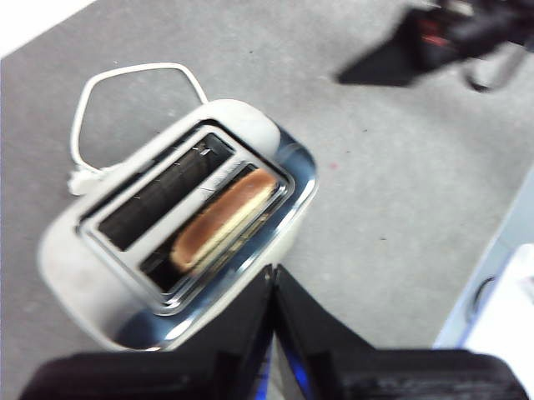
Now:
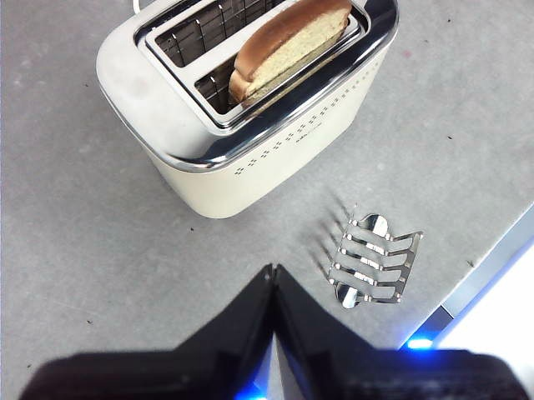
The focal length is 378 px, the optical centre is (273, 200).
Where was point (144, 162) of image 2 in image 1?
hidden
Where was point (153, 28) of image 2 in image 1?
[95, 215]
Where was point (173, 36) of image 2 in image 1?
[116, 216]
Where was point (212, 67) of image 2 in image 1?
[152, 247]
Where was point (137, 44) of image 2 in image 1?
[79, 234]
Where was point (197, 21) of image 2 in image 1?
[138, 198]
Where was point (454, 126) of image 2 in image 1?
[384, 227]
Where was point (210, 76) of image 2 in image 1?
[153, 252]
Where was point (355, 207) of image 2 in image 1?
hidden
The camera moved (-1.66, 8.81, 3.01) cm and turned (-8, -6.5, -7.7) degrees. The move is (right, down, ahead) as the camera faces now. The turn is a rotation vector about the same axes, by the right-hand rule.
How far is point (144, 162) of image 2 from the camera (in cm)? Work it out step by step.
Same point in image 1: hidden, so can't triangulate
Depth ≈ 47.3 cm
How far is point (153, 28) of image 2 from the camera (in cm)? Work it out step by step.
Same point in image 1: (95, 215)
Lens distortion: small
Corrected for the turn = (95, 215) rotated by (8, 6.5, 7.7) degrees = (147, 142)
Parallax in y = 142 − 28 = 114 px
Pixels from centre = 142 − 200 = -58 px
Depth = (focal length × move down − pixels from centre × move ahead) / parallax = (378 × 8.81 − (-58) × 3.01) / 114 = (3330.18 − (-174.58)) / 114 = 3504.76 / 114 = 30.7 cm
